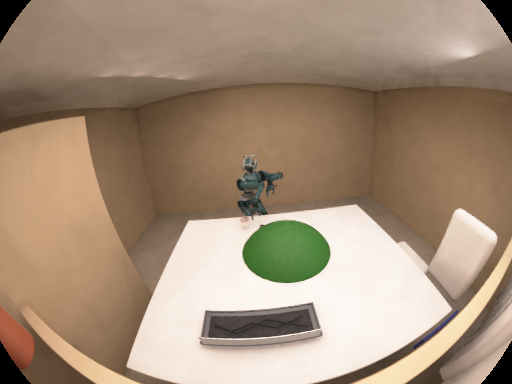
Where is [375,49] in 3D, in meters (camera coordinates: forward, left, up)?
(1.072, -1.180, 1.408)

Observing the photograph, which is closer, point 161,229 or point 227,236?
point 227,236

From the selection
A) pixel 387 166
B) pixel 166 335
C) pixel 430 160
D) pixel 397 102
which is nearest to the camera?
pixel 166 335

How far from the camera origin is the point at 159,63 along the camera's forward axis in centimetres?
130.6

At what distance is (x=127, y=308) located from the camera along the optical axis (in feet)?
4.219

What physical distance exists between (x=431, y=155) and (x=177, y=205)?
5427 millimetres

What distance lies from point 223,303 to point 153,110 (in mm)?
3864

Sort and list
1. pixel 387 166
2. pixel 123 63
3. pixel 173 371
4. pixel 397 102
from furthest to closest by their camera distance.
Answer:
pixel 387 166, pixel 397 102, pixel 123 63, pixel 173 371

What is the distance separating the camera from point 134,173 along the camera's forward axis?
320.9cm

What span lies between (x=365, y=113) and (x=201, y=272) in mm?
4416

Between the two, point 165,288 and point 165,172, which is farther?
point 165,172

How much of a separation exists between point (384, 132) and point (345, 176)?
1458 mm

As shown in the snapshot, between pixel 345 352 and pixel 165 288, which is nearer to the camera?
pixel 345 352

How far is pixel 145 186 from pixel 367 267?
4.357 meters

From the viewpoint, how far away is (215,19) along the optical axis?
0.776 meters

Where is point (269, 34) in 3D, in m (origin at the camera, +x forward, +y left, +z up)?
(1.081, -0.113, 1.319)

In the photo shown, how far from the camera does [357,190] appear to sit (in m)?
4.098

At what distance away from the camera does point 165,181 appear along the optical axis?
12.484ft

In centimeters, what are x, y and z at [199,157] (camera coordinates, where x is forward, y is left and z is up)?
(364.1, 120.9, 73.8)

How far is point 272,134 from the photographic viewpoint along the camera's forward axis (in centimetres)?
352.6

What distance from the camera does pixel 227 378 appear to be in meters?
0.582

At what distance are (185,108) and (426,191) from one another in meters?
4.944

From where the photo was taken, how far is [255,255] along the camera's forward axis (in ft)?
4.725
